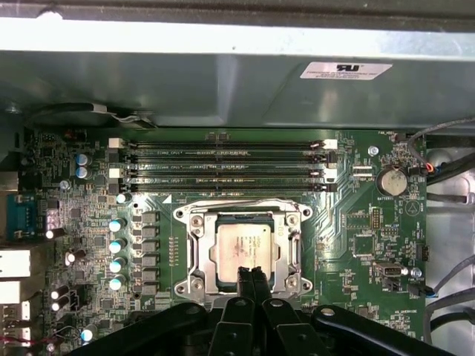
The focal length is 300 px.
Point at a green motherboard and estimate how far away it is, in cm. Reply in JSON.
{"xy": [345, 189], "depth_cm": 22.6}
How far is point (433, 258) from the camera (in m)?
0.247
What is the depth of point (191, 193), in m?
0.219
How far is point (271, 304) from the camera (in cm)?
11.3
